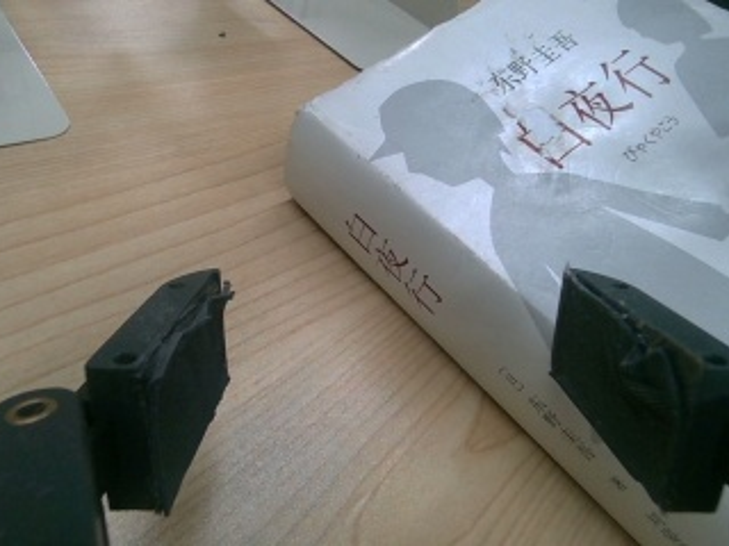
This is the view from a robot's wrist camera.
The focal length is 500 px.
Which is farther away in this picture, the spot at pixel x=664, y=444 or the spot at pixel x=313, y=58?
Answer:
the spot at pixel x=313, y=58
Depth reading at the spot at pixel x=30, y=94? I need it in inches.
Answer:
7.1 inches
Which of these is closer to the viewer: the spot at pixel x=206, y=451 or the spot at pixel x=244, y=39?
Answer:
the spot at pixel x=206, y=451
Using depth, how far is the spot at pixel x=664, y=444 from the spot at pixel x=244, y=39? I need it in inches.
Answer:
9.9 inches
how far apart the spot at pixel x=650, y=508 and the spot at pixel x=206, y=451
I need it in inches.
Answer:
3.9 inches
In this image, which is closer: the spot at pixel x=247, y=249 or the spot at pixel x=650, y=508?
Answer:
the spot at pixel x=650, y=508
